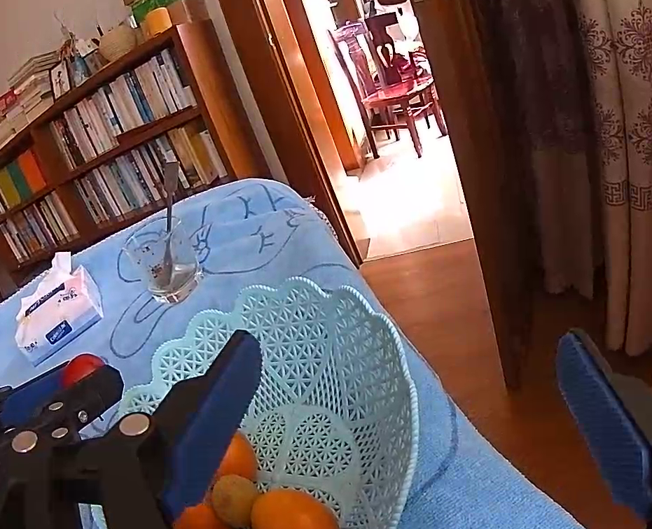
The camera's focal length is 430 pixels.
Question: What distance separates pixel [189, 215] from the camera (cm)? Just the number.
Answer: 57.9

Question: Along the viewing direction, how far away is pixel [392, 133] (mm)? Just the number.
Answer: 2981

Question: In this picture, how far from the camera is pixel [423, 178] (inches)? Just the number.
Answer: 90.5

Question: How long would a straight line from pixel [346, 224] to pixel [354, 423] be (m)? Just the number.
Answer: 1.488

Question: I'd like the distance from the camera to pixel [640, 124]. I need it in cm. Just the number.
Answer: 53.3

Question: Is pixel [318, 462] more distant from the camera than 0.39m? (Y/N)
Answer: N.

